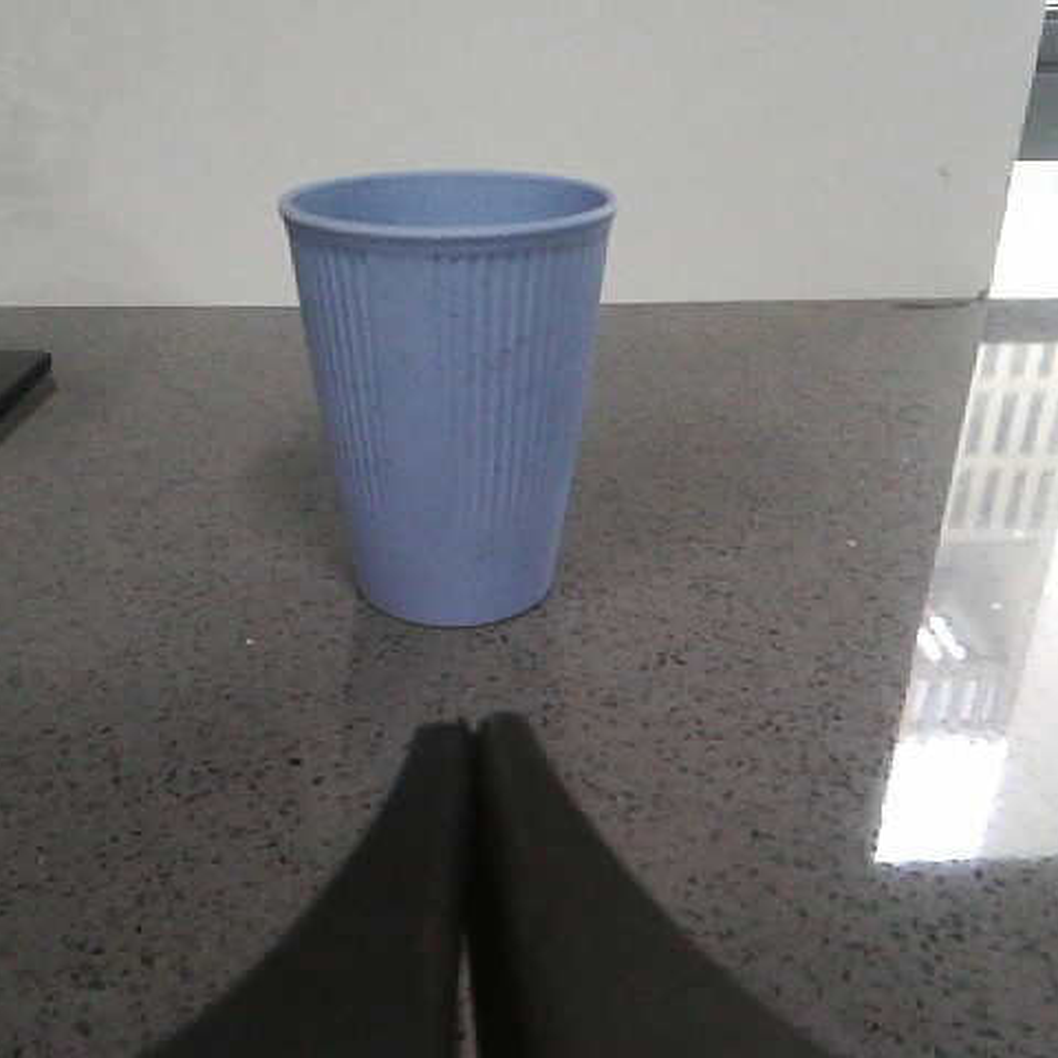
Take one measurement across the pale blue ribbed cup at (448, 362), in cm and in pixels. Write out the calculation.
Physical span ≈ 12.2 cm
Edge pixels: (448, 173), (448, 624)
Apparent span = 624 − 173 = 451 px
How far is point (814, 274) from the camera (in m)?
0.563
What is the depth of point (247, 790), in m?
0.227
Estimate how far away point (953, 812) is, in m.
0.223
